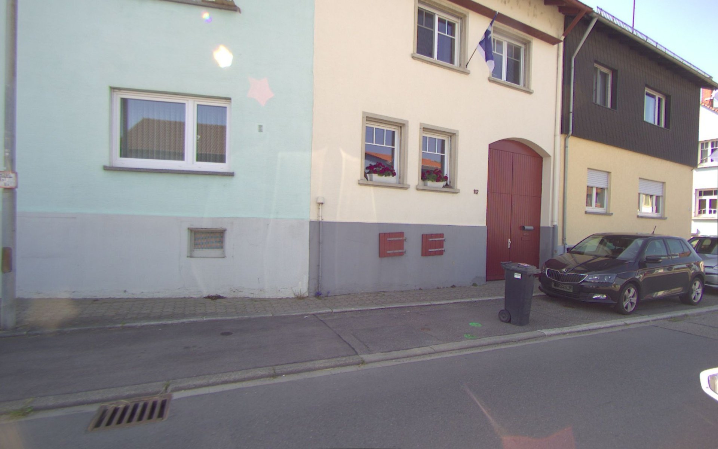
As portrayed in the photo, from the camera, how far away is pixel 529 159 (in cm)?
1061

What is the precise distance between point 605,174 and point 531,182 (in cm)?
367

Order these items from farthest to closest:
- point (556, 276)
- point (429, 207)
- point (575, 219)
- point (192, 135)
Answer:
point (575, 219) > point (429, 207) > point (556, 276) > point (192, 135)

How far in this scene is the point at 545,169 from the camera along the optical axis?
1068 centimetres

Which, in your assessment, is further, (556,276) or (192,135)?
(556,276)

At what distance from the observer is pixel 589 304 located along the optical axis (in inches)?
276

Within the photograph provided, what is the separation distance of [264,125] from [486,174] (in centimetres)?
592

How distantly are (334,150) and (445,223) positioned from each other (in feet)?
10.5

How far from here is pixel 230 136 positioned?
6.67 metres

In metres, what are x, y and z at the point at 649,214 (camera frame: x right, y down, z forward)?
(10.90, -0.48, 13.98)

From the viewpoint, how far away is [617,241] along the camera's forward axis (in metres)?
8.68

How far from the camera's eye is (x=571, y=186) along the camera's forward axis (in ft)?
36.8

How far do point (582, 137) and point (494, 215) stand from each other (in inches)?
167

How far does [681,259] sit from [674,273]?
0.44 meters

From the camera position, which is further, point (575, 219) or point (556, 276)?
point (575, 219)

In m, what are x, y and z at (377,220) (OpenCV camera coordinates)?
(0.32, -0.13, 7.70)

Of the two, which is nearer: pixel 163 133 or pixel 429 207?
pixel 163 133

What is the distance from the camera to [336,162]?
728 centimetres

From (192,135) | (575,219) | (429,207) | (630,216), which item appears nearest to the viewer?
(192,135)

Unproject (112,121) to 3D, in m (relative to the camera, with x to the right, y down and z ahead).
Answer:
(-4.31, -1.77, 6.37)

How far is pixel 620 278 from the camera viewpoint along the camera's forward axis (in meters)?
6.91

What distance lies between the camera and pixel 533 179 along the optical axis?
10.7 m

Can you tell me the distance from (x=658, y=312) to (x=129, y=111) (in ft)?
34.3
